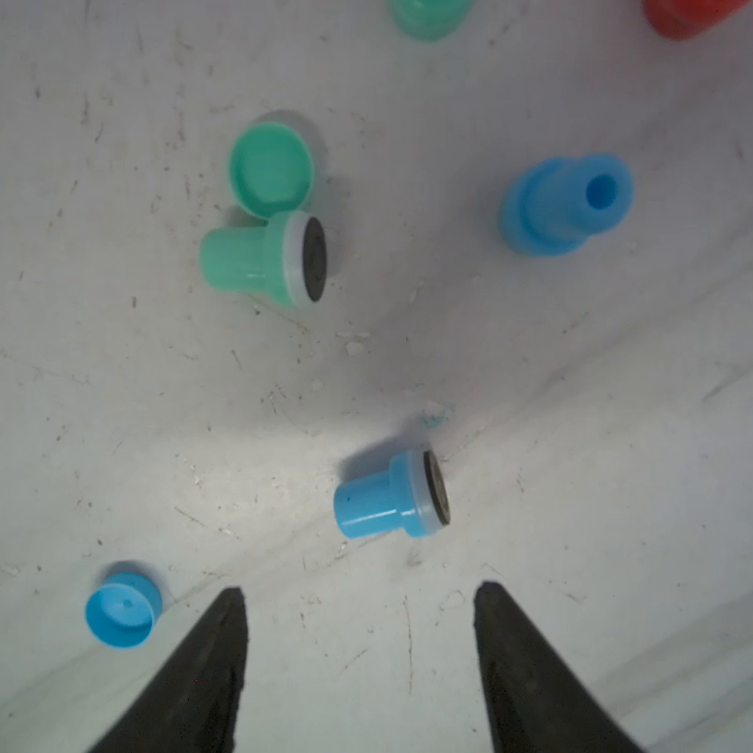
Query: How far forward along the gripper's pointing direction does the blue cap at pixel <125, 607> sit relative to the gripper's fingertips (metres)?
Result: 0.05 m forward.
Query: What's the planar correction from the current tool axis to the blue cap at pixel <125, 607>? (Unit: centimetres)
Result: 9 cm to the left, then 7 cm down.
